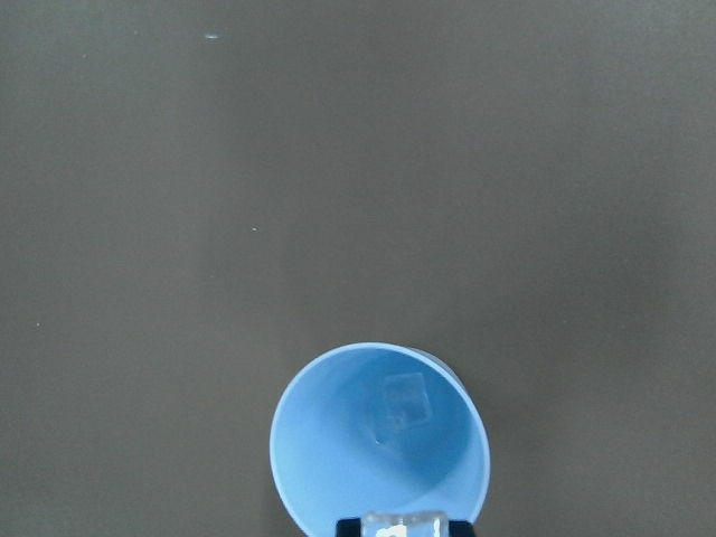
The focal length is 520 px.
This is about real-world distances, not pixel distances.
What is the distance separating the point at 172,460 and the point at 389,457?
0.411 feet

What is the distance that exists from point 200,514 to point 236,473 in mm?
31

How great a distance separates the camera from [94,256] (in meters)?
0.31

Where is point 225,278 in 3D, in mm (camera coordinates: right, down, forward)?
(-75, 6, 288)

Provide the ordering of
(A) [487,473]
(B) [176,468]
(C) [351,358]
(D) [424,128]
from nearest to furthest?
1. (A) [487,473]
2. (C) [351,358]
3. (D) [424,128]
4. (B) [176,468]

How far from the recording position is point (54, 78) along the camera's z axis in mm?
325

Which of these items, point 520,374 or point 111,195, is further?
point 111,195

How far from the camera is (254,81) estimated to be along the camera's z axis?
0.29 metres

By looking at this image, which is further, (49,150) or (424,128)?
(49,150)

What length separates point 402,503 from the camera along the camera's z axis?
22.4cm

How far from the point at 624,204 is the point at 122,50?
29.6 cm

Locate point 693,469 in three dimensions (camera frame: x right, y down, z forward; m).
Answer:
(0.147, 0.089, 0.227)

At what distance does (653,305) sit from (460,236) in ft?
0.30

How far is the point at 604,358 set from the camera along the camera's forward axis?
0.24 meters

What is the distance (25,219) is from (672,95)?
0.37 m

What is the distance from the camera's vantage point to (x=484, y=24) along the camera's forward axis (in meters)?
0.26

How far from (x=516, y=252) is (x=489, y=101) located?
0.08 meters

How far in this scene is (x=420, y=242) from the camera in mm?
263

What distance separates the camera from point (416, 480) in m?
0.24

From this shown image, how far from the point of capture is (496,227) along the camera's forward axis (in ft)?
0.83

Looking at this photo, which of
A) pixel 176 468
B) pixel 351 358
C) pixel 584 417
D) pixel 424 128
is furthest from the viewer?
pixel 176 468

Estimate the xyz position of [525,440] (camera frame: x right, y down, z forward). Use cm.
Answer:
(7.9, 8.2, 24.5)

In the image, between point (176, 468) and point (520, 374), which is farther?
point (176, 468)
